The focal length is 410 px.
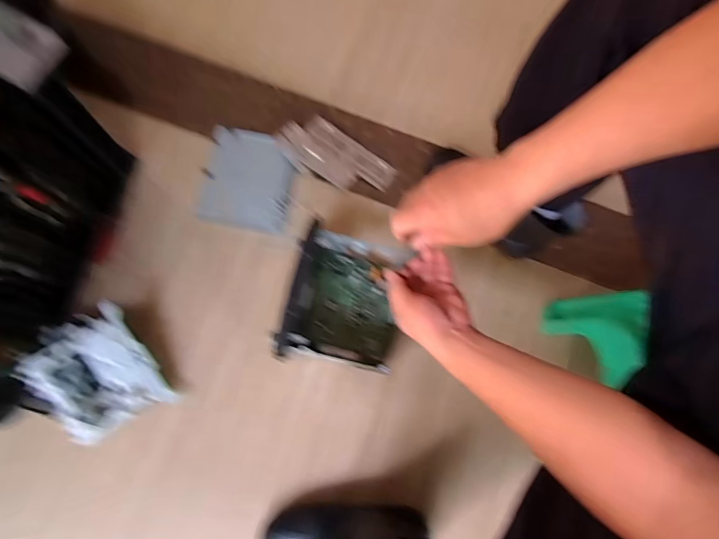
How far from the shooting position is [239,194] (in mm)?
742

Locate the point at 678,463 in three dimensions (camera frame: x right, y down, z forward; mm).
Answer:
(219, 133, 274)

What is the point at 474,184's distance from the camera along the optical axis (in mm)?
348

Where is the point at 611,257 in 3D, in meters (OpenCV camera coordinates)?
(0.455, -0.022, 0.735)

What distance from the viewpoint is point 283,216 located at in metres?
0.73

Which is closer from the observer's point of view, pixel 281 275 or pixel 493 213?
pixel 493 213

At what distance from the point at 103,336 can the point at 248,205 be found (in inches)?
12.19

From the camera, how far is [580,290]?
72.4 centimetres

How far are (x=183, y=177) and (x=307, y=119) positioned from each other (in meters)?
0.25

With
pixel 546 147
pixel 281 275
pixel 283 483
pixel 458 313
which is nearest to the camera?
pixel 546 147

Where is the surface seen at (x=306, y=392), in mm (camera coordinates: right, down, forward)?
(-90, 208, 687)

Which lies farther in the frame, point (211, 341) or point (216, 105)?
point (216, 105)

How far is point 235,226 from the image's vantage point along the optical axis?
2.403 feet

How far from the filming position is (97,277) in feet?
2.27

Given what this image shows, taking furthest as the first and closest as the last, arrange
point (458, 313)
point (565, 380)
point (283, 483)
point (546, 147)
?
1. point (283, 483)
2. point (458, 313)
3. point (565, 380)
4. point (546, 147)

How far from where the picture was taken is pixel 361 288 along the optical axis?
2.251 feet

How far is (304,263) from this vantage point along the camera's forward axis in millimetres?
606

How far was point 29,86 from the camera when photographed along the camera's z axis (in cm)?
46.2

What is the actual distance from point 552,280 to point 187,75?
788mm

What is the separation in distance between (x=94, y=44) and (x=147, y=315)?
52.5cm

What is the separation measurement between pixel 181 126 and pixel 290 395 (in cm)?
53.1

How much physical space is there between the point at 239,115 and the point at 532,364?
69.1cm

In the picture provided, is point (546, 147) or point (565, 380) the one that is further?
point (565, 380)
